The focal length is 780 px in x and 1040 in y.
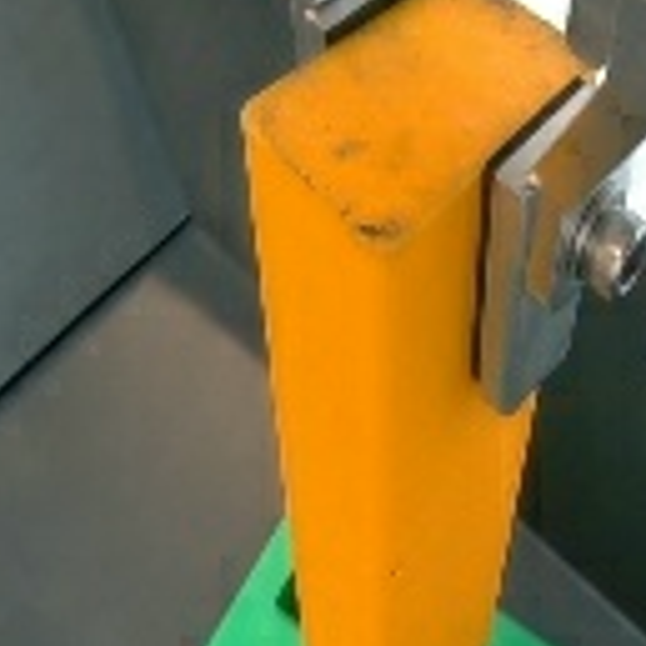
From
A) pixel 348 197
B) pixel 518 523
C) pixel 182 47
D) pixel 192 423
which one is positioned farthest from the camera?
pixel 182 47

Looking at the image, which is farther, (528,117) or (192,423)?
(192,423)

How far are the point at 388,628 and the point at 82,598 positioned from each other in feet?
0.99

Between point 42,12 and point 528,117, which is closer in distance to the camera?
point 528,117

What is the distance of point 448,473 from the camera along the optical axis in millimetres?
158

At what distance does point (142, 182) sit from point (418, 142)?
1.507 feet

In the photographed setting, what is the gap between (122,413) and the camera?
0.49m

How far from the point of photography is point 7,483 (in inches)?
18.60

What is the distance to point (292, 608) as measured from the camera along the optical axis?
38.9 cm

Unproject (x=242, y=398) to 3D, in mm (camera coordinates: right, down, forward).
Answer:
(-49, 36, 496)

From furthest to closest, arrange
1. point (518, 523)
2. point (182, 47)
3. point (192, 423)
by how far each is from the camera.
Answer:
point (182, 47) > point (192, 423) > point (518, 523)

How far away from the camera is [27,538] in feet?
1.49

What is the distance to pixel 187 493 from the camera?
0.46 metres

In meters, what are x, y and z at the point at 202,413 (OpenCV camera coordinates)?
(-0.073, 0.043, 0.492)

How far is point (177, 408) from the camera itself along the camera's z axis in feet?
1.62

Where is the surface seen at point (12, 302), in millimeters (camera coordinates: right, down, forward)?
(-191, -8, 509)

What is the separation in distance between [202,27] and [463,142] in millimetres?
413

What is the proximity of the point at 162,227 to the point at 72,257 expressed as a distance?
6.3 centimetres

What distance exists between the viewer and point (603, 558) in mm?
411

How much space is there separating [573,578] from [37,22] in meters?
0.42

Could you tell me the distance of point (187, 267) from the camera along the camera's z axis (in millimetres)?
553

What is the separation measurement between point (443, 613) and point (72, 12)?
452mm

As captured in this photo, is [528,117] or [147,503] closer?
[528,117]
